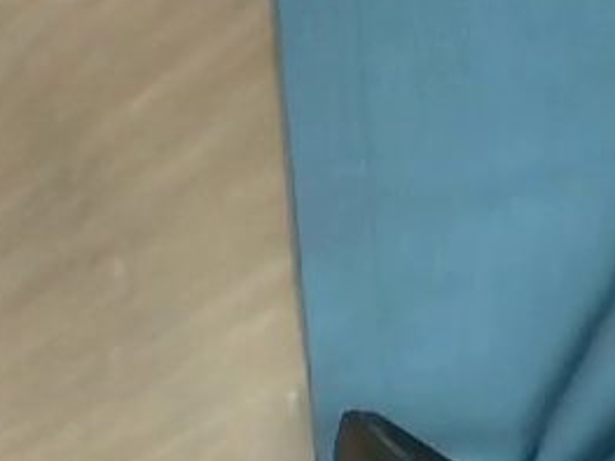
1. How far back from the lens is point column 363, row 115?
284mm
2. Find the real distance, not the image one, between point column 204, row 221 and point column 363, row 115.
59mm
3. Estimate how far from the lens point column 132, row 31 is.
286mm
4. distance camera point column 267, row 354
302mm
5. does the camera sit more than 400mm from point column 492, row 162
no
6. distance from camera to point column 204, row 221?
295mm
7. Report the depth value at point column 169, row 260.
299mm
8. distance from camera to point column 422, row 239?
290mm
